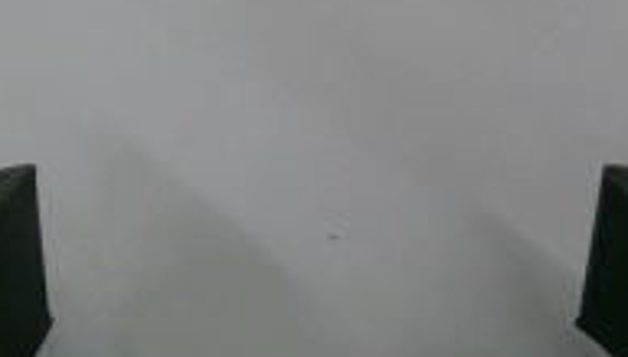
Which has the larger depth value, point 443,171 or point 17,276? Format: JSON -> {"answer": "point 443,171"}
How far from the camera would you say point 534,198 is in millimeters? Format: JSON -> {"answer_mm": 123}
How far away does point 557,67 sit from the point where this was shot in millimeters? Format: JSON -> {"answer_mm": 133}
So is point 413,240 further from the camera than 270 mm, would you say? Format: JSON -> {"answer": false}
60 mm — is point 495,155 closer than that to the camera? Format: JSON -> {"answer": false}
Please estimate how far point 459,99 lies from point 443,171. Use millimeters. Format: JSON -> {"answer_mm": 15}
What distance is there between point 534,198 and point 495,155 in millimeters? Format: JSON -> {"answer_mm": 10}
